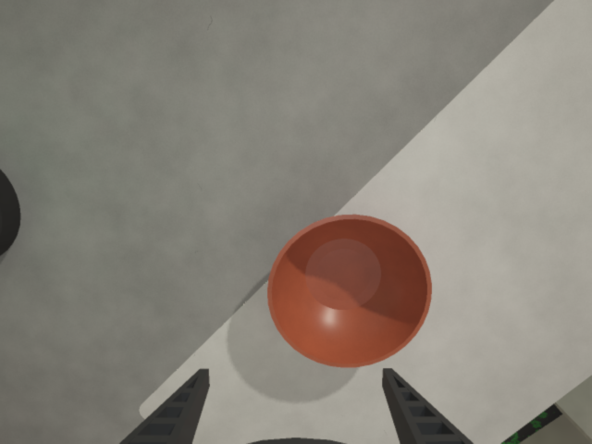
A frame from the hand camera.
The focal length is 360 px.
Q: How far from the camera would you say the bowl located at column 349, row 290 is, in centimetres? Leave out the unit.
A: 27.4
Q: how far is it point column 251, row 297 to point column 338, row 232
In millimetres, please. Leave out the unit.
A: 86
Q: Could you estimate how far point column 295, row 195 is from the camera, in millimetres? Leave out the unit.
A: 263
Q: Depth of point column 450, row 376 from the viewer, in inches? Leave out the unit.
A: 11.5
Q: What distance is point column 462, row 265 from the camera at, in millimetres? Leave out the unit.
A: 272
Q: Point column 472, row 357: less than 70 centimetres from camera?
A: Yes.
